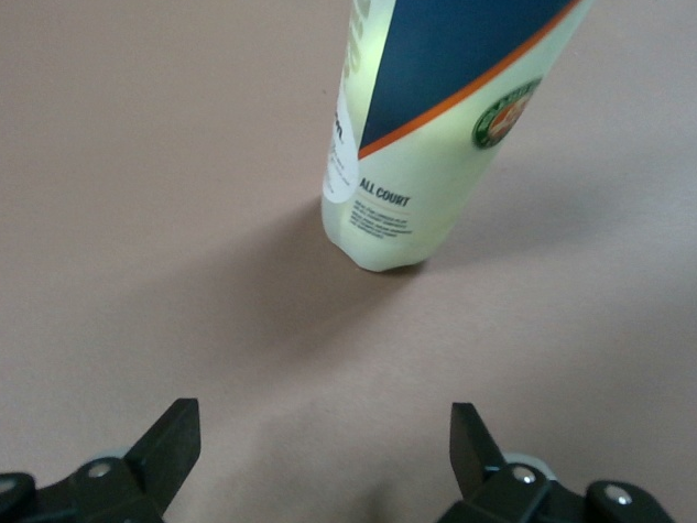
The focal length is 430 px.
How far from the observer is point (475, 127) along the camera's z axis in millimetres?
147

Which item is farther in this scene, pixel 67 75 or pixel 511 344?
pixel 67 75

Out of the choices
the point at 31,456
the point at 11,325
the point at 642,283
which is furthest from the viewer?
the point at 642,283

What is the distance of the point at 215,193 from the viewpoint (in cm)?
25.3

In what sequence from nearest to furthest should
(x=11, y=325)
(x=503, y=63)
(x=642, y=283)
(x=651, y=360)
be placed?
1. (x=503, y=63)
2. (x=11, y=325)
3. (x=651, y=360)
4. (x=642, y=283)

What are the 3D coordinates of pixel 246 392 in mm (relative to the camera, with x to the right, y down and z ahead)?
(-48, 62, 200)

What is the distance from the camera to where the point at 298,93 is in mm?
306

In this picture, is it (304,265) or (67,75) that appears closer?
(304,265)

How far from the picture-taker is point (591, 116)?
1.124 feet

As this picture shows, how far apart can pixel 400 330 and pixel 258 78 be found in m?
0.21

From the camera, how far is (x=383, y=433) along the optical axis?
19.9cm

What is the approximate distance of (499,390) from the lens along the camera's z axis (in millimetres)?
218

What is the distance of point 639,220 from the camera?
29.2cm

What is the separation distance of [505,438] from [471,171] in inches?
5.13

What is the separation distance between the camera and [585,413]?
0.22m

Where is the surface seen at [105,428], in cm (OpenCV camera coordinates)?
(-10.6, 7.3, 18.4)

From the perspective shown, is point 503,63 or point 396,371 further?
point 396,371

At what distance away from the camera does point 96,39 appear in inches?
11.91

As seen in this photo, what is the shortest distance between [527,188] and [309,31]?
21.1 centimetres

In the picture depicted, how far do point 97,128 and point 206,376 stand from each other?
0.571 ft

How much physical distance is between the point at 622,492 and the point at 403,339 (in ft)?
0.44

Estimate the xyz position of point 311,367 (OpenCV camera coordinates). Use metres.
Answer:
(-0.018, 0.052, 0.210)

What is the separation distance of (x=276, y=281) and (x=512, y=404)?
0.14 meters
